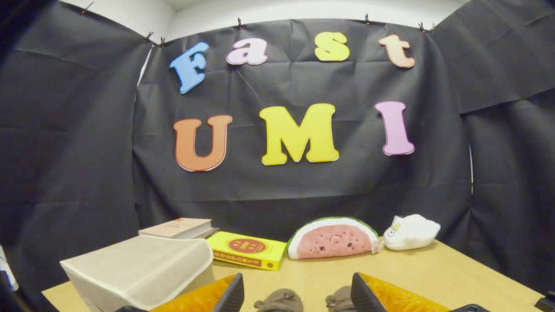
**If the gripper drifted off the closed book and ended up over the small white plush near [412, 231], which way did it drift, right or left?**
right

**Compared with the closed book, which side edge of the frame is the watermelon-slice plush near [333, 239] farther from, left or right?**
left

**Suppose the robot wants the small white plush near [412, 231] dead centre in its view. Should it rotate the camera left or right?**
right

